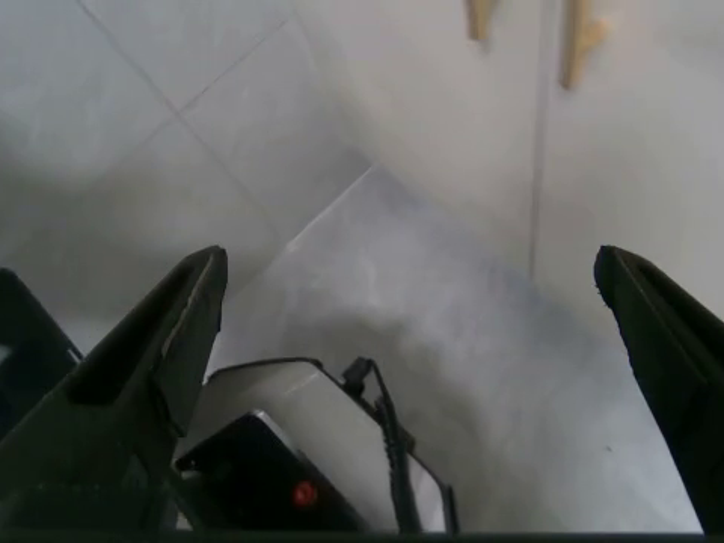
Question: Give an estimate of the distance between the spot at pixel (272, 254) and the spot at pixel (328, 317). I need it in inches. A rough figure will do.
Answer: 8 in.

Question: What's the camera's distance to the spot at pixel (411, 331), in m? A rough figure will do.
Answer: 1.09 m.

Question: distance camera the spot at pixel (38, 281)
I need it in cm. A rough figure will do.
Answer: 84 cm.

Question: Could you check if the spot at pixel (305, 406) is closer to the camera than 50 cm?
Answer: No.

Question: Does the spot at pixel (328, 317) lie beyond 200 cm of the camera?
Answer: No.

